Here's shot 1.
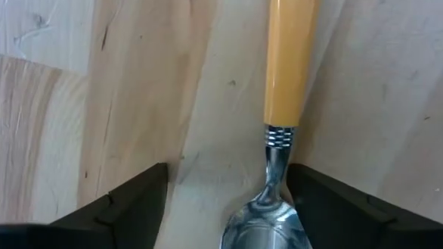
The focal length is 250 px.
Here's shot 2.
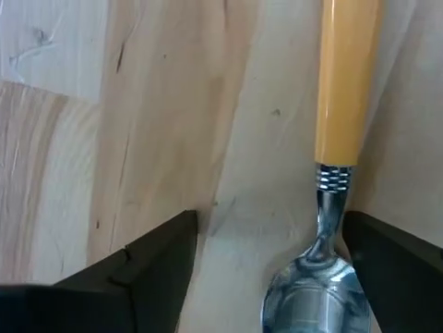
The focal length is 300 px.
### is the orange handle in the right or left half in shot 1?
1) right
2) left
1

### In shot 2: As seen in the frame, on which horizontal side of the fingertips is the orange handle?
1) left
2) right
2

